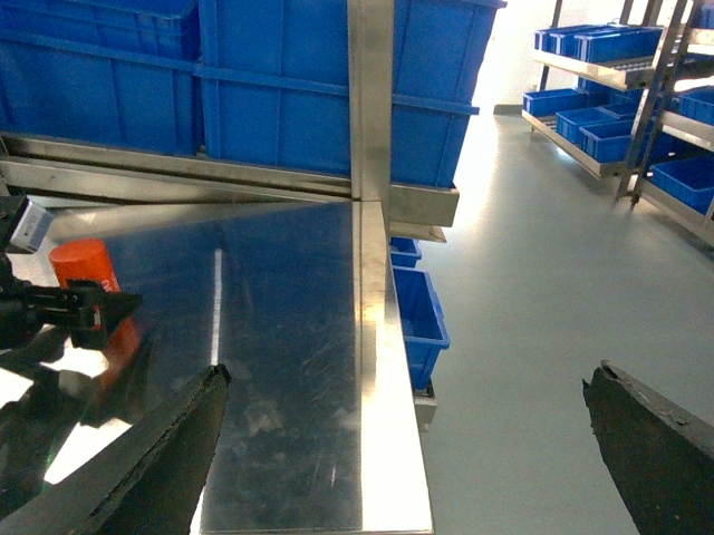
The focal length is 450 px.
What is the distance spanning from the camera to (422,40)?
710mm

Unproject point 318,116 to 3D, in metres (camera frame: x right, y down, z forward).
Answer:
(-0.080, -0.275, 0.767)

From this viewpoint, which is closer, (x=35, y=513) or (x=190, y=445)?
(x=35, y=513)

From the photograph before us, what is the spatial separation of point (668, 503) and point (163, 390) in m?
0.385

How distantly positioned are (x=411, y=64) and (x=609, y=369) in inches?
28.86

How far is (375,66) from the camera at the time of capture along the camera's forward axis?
64.6cm

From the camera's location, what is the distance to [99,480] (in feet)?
0.223

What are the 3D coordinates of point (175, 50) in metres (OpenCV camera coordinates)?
(-0.324, -0.386, 0.760)

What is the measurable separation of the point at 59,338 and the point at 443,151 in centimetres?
64.2

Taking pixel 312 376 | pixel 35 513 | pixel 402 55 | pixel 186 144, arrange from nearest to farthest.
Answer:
pixel 35 513 → pixel 312 376 → pixel 402 55 → pixel 186 144

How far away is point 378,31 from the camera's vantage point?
62.3cm

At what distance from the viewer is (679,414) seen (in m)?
0.079

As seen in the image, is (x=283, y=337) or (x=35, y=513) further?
(x=283, y=337)

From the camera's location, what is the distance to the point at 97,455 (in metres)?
0.072

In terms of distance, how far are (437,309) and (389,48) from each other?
0.745 m

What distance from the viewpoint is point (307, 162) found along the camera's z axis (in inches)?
31.91

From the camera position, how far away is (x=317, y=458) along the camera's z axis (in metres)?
0.325
